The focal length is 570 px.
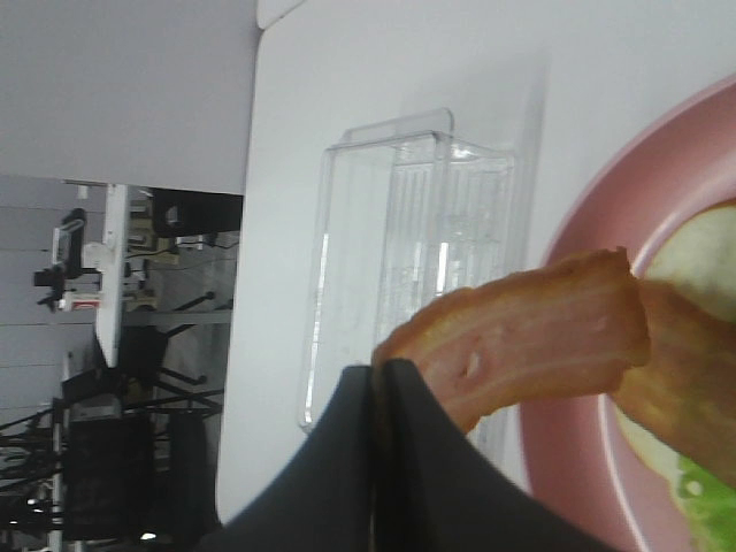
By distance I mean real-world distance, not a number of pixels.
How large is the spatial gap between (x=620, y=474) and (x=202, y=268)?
351.3 cm

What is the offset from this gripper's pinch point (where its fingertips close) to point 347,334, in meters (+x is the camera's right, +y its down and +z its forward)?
(-0.015, 0.026, 0.293)

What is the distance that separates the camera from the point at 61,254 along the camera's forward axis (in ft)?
7.136

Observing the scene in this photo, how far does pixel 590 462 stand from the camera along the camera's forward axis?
0.226m

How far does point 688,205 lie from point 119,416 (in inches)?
106.23

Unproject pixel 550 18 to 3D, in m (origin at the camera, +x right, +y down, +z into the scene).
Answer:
(0.088, -0.113, 0.278)

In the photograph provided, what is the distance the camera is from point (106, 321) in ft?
6.912

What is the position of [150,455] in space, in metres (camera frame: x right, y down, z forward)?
(-0.948, 0.875, 2.525)

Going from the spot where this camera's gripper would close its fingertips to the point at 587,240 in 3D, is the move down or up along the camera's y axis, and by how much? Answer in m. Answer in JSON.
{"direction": "up", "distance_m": 0.037}

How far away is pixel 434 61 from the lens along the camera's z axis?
0.357 m

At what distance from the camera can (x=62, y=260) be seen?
2.170 meters

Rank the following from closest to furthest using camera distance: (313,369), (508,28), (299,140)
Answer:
(508,28) → (313,369) → (299,140)

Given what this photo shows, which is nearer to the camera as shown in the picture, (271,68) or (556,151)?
(556,151)

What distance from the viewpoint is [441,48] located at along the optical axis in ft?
1.152

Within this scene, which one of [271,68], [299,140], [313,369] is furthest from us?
[271,68]

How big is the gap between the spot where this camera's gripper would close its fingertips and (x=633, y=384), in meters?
0.112

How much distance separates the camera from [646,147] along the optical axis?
0.637 feet

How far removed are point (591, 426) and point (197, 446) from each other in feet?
7.435

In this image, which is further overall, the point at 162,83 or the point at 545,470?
the point at 162,83

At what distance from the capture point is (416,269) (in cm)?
35.6

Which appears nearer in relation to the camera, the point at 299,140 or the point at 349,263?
the point at 349,263

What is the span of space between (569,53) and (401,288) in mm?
169

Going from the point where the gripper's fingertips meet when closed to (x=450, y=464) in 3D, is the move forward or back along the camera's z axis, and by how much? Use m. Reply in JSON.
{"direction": "back", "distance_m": 0.043}

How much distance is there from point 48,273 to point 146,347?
75.0cm

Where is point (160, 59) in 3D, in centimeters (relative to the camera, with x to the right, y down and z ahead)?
(-22.2, -21.0, 62.2)

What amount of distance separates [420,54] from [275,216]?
0.267 metres

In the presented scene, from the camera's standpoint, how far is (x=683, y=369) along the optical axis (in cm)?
17.3
